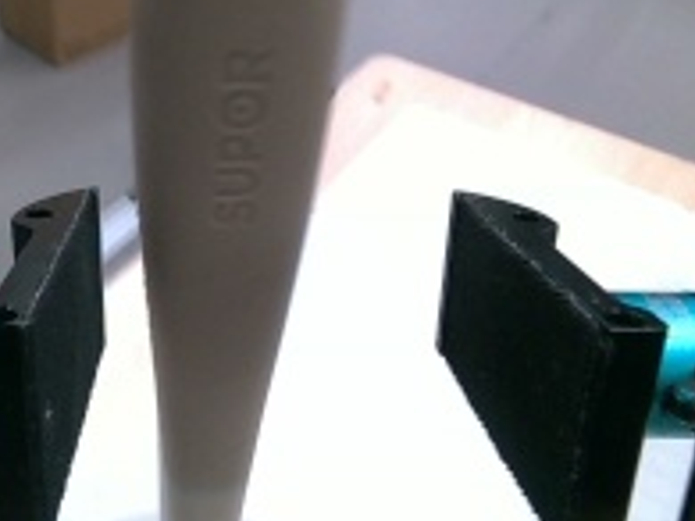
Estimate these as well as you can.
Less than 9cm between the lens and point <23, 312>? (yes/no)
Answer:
Yes
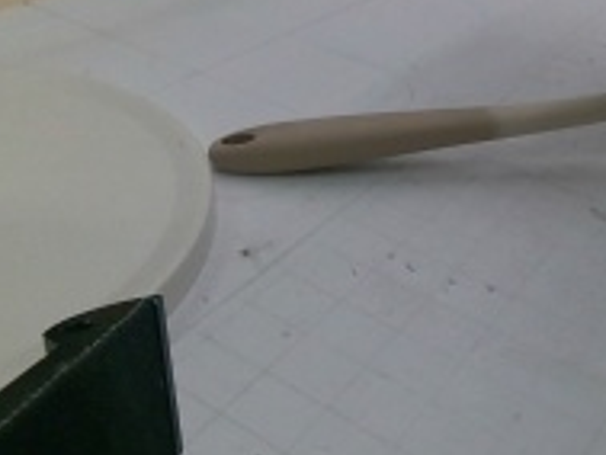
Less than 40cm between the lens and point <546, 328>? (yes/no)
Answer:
Yes
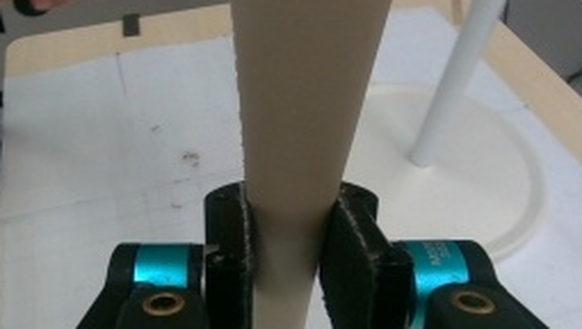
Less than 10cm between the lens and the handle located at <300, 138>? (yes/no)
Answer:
Yes
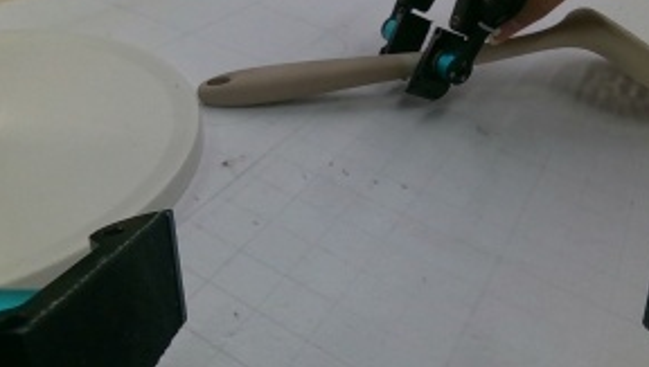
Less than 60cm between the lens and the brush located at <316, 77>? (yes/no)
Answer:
Yes
